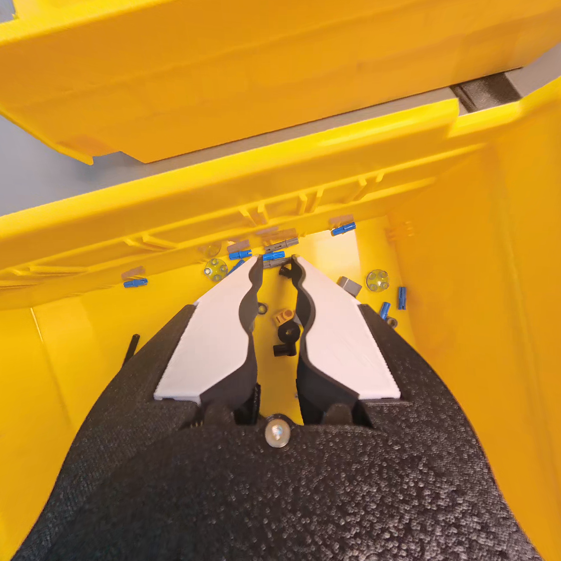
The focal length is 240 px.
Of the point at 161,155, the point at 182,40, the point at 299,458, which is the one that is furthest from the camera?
the point at 161,155

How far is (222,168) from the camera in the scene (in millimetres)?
65

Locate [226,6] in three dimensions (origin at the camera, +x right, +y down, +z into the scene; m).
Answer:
(-0.016, -0.080, 0.069)

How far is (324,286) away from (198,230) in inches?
2.37

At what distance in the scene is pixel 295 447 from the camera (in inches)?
1.95

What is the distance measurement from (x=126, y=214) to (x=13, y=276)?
0.07 metres

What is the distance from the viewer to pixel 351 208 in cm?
12.5

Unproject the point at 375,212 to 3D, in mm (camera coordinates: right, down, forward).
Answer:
(60, -43, 148)

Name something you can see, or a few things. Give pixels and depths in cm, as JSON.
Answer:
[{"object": "bin", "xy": [455, 273], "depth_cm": 11.9}]

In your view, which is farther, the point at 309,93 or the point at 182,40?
the point at 309,93

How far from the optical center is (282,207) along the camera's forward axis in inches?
3.91

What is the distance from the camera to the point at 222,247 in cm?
13.8

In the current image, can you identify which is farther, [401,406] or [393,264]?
[393,264]

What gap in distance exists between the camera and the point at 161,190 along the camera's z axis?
0.07 metres

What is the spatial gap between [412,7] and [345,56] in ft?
0.09

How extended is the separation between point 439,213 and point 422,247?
2.4cm

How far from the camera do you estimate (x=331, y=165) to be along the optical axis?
0.07m

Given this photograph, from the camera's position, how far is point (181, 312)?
9.1cm
